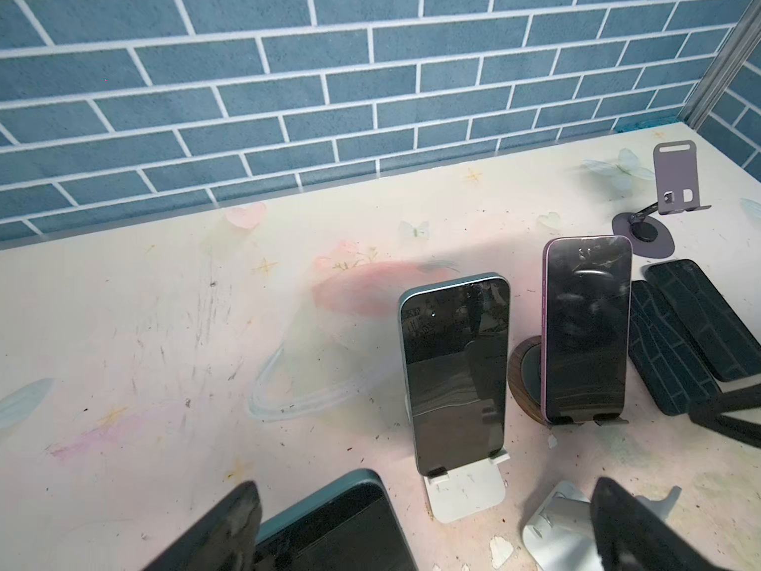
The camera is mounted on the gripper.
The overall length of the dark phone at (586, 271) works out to 14.4 cm.
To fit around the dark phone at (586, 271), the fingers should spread 7.1 cm.
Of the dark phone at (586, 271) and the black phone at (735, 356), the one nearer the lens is the dark phone.
